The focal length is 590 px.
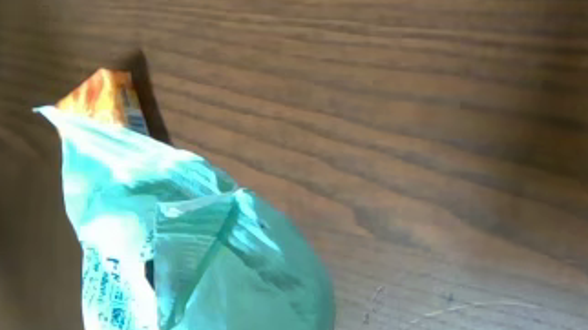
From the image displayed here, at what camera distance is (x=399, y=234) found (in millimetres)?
263

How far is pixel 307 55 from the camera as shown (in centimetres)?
28.9

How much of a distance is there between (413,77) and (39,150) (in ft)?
0.874

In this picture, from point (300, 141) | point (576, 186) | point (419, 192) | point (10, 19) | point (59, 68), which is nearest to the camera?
point (576, 186)

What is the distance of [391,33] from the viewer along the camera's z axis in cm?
26.7

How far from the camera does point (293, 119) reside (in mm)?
292

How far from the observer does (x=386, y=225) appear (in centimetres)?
26.6

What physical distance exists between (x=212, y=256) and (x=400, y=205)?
0.629ft

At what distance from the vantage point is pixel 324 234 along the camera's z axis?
28.1cm

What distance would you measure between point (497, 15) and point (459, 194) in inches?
2.84

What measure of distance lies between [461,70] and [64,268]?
27.6 cm

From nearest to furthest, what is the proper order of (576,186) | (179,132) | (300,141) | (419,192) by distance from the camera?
(576,186), (419,192), (300,141), (179,132)

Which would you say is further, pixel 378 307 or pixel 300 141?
pixel 300 141

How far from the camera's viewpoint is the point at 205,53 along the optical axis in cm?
32.1

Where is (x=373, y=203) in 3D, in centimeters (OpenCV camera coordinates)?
(3.4, 1.7, 26.9)

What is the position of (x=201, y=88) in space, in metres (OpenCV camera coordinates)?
(-0.051, -0.042, 0.322)

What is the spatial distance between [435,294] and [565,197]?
6.3 centimetres

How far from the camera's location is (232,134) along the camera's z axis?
12.21 inches

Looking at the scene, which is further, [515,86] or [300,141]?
[300,141]

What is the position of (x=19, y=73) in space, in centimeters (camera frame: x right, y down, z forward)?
(-20.1, -6.7, 41.2)

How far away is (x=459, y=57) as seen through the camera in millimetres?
252

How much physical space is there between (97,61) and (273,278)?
1.058 feet
